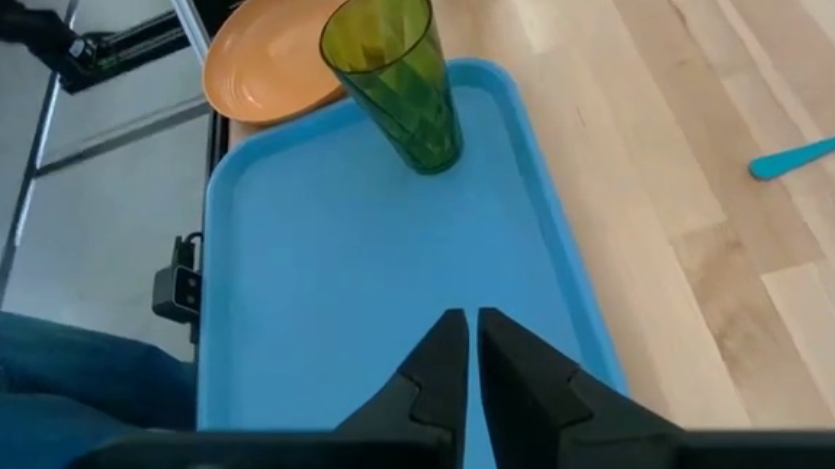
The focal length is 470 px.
Question: Is the tray located at [355, 244] farther from the gripper's fingertips than 50 centimeters, taking the shortest straight path?
Answer: no

Question: Up or down: where is the tray located at [355, 244] in the image relative to the green cup?
Answer: down

Question: Hey, can you tell whether the gripper is left or right of the green cup in this picture?
Answer: right

